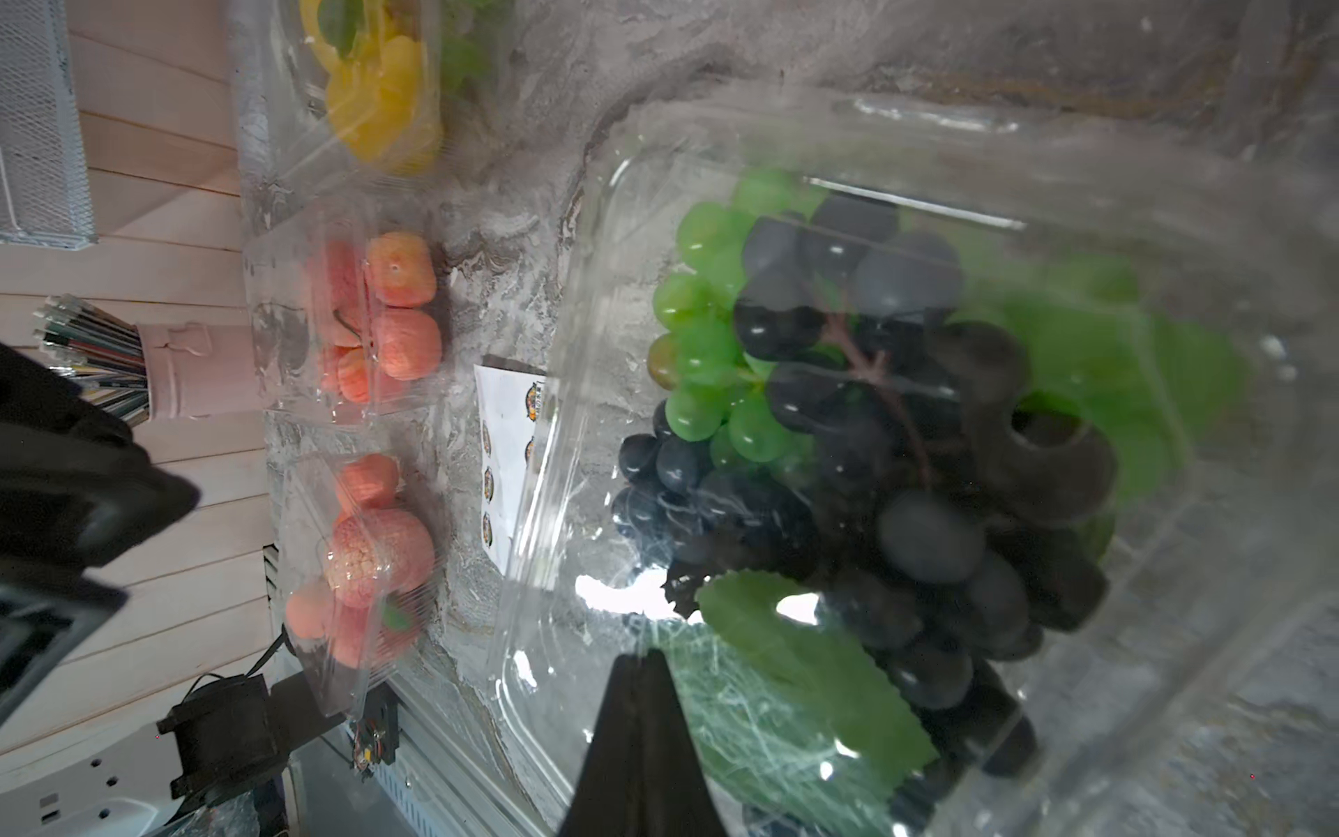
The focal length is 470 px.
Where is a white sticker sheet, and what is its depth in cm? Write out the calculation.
Pixel: (507, 449)
Edge pixels: (481, 531), (511, 361)
Size in pixels = √((511 - 481)² + (531 - 361)²) = 173 px
Physical size ≈ 11.5 cm
Depth = focal length · physical size / size in pixels = 470 · 11.5 / 173 = 31.2 cm
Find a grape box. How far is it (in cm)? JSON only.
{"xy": [869, 434], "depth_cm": 9.7}
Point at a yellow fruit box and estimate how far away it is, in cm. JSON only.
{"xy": [377, 87], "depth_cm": 24.7}
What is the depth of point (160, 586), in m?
0.613
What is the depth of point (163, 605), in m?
0.621
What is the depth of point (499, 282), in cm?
28.1
